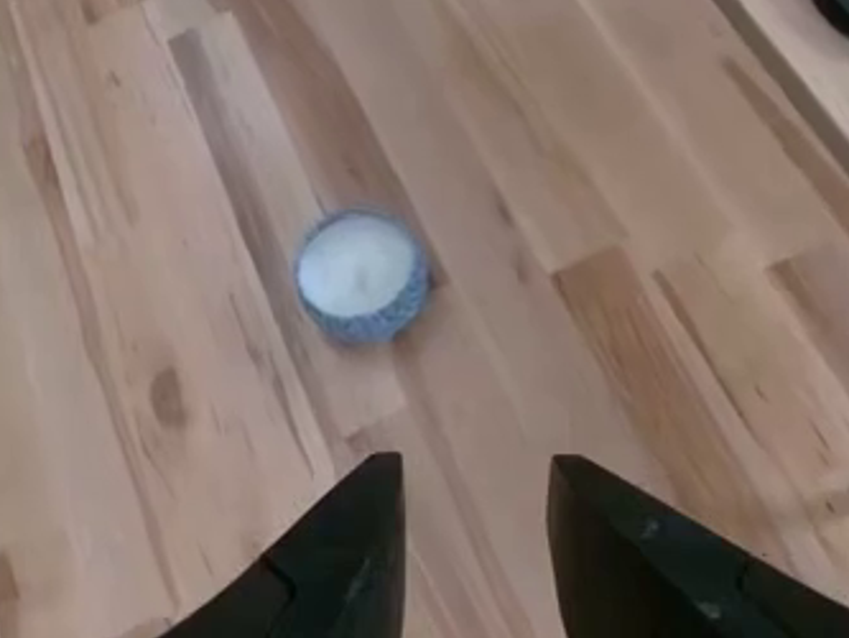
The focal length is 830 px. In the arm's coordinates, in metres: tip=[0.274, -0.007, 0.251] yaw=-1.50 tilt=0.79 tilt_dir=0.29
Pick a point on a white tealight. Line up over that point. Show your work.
White tealight: at (358, 261)
Going straight down, the gripper lands at: (572, 630)
Gap right in the picture ~ -0.087 m
Gap up in the picture ~ 0.165 m
Picture right, in the arm's axes = (cos(yaw), sin(yaw)) = (cos(-1.50), sin(-1.50)) = (0.071, -0.997)
Picture up, in the arm's axes = (-sin(yaw), cos(yaw)) = (0.997, 0.071)
Move = gap right * picture right + gap up * picture up = -0.087 * (0.071, -0.997) + 0.165 * (0.997, 0.071) = (0.158, 0.098) m
New position = tip + move = (0.274, -0.007) + (0.158, 0.098) = (0.432, 0.091) m
Length of the move = sqrt(0.158**2 + 0.098**2) = 0.186 m
Lined up to begin with (within 0.02 m)? 0.186 >= 0.02, so no
